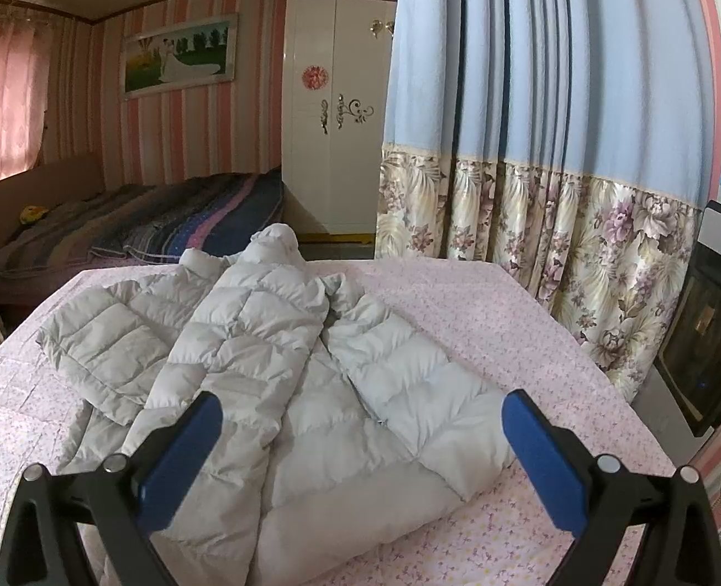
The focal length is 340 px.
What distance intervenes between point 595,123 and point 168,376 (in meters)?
0.984

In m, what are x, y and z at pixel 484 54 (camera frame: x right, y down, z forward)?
(0.249, -0.479, 0.523)

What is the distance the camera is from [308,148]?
252.9 centimetres

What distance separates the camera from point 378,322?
0.421 m

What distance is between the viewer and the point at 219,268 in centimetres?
57.4

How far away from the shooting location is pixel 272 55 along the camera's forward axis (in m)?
2.540

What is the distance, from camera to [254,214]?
1.722 m

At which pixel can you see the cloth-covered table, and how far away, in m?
(498, 338), 0.461 m

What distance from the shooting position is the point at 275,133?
2.929m

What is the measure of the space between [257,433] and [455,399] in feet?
0.559

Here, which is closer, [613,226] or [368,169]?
[613,226]

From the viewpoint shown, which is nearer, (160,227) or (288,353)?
(288,353)

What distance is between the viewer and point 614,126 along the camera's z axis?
1.916 feet

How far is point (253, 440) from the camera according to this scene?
24.3 cm

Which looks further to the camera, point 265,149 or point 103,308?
point 265,149

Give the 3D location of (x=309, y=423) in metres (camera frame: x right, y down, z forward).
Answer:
(-0.045, 0.115, 0.280)

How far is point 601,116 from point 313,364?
2.854 ft

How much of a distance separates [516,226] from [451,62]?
1.247 ft
